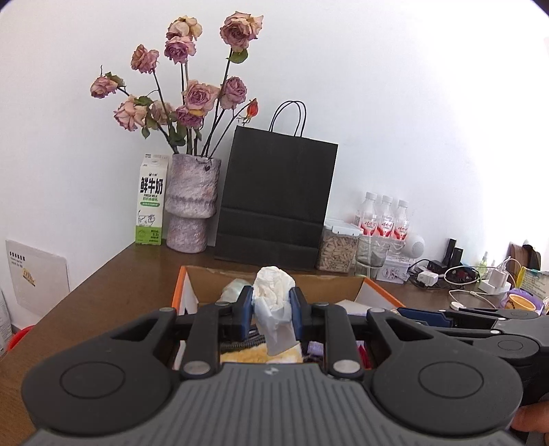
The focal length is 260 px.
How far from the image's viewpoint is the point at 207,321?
0.276ft

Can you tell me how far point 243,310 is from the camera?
10.2cm

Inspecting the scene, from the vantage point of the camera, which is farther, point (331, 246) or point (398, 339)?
point (331, 246)

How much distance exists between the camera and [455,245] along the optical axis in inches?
31.96

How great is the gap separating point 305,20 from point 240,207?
62.6cm

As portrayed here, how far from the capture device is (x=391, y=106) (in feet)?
2.23

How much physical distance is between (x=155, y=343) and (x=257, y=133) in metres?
0.58

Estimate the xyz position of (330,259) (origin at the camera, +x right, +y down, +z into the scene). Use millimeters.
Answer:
(151, 77, 658)

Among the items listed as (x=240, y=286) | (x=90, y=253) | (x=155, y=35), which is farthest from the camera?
(x=90, y=253)

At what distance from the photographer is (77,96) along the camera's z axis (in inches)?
22.88

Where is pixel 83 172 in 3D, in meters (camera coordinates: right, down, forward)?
(-0.609, -0.184, 0.644)

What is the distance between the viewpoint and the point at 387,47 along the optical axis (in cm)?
63.2

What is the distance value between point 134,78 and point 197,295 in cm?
67.3

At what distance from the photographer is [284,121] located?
665 mm

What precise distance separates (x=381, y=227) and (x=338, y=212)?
0.14 meters

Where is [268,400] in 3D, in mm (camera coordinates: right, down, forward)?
(-1, 38, 47)

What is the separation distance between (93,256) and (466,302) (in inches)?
46.43

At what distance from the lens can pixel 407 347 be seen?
0.208 feet

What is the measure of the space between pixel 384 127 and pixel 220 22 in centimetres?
60.8

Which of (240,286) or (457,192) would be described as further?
(457,192)

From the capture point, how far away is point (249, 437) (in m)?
0.04

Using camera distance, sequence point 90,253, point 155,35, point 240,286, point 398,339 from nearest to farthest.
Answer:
point 398,339, point 240,286, point 155,35, point 90,253
